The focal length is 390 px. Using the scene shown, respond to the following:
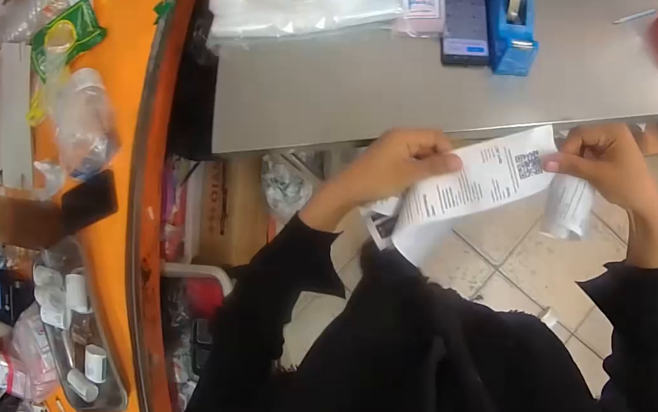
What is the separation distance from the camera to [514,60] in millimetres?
478

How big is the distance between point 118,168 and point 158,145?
8.9cm

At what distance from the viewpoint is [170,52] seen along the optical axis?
2.221 ft

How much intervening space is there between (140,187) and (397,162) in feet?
1.633

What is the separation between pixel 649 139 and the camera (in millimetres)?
2082

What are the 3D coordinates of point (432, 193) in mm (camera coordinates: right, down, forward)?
(87, -10, 324)

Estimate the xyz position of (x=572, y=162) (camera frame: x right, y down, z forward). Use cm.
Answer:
(19.0, -2.9, 26.5)

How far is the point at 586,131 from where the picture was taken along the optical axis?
264 millimetres

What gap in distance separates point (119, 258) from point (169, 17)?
1.480ft

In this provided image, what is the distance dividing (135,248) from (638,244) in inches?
27.22

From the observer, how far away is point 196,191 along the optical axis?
1127 mm

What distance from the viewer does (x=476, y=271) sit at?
1.261 meters

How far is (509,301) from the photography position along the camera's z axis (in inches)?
48.01

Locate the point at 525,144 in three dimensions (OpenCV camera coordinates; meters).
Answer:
(0.158, -0.047, 0.287)

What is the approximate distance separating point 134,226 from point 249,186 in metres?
0.547

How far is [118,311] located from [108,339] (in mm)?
67

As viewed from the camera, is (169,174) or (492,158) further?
(169,174)

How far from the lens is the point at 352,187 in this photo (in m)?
0.326

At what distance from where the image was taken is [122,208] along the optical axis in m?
0.617
